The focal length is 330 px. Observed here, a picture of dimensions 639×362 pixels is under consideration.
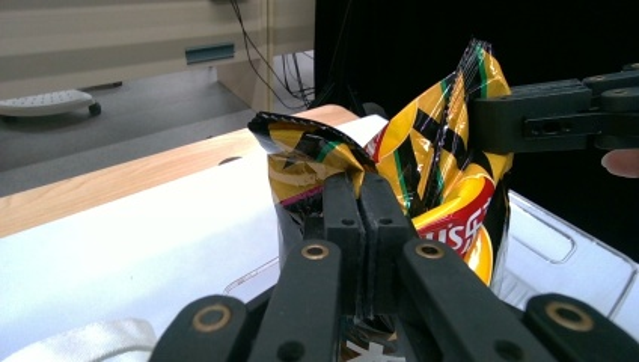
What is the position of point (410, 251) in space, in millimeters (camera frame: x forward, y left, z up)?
(72, -20, -15)

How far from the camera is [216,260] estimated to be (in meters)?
0.301

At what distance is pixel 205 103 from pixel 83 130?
0.580 metres

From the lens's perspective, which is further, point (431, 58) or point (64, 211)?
point (431, 58)

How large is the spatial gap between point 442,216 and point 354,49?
1349 millimetres

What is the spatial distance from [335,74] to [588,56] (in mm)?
844

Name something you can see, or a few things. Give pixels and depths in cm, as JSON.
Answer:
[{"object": "bag", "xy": [445, 177], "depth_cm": 14.0}]

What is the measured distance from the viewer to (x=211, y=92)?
188.9 centimetres

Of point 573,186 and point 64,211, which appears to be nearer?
point 64,211

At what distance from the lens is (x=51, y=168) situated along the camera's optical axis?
127.0 centimetres

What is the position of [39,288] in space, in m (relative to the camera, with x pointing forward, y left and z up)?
(0.265, 0.228, -0.088)

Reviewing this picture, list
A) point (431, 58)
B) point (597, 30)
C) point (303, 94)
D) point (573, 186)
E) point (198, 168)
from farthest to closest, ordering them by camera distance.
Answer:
point (303, 94) > point (431, 58) > point (573, 186) > point (597, 30) > point (198, 168)

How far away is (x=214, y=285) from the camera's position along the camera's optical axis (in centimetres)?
28.0

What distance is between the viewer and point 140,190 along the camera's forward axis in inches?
15.14

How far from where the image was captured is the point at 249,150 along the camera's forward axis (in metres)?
0.472

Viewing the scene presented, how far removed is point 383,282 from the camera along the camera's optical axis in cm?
8.1

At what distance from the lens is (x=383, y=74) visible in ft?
4.667

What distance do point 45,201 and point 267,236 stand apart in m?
0.256
